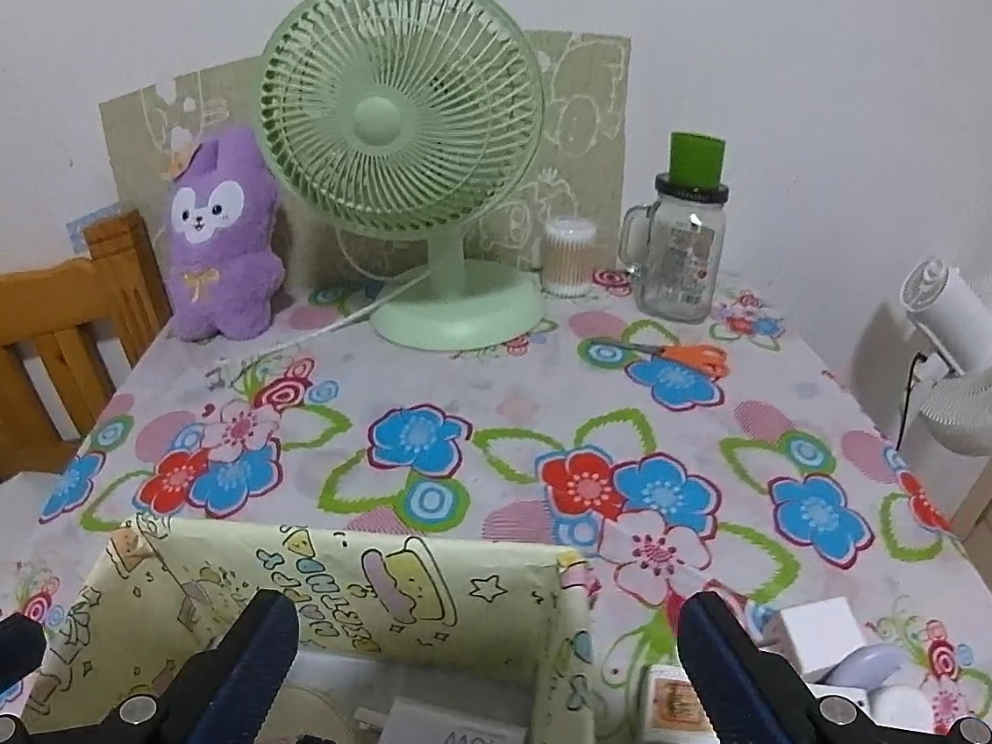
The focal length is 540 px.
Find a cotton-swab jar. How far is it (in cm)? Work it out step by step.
Pixel: (569, 255)
Edges: (541, 257), (595, 257)
Span in pixels = 595 − 541 = 54 px
Physical span ≈ 5.6 cm
Distance from the camera = focal length × physical span / span in pixels = 540 × 5.6 / 54 = 56.0 cm
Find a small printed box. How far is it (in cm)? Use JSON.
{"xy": [679, 711], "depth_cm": 20.6}
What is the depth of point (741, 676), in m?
0.083
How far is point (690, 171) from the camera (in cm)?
41.5
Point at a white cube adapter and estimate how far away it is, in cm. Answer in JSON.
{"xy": [824, 636], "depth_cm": 22.2}
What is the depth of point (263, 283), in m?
0.489
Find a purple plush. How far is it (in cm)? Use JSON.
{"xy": [218, 237], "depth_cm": 45.0}
